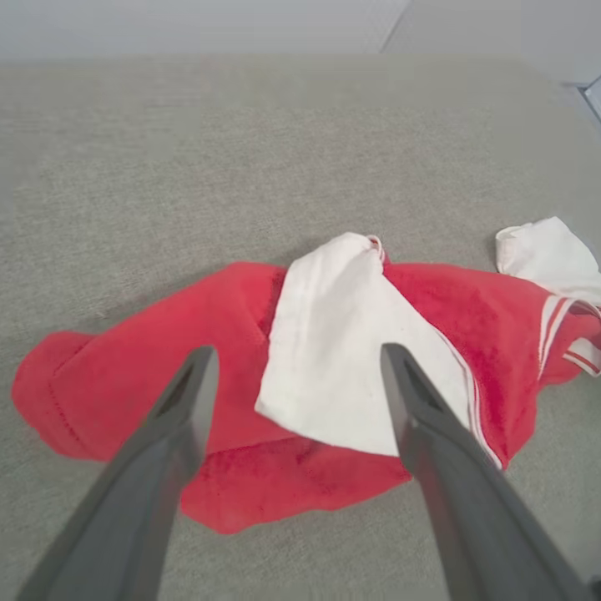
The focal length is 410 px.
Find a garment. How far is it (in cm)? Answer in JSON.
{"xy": [123, 376], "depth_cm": 16.6}
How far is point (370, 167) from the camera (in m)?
0.328
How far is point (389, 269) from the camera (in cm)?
26.4
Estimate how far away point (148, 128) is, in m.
0.276
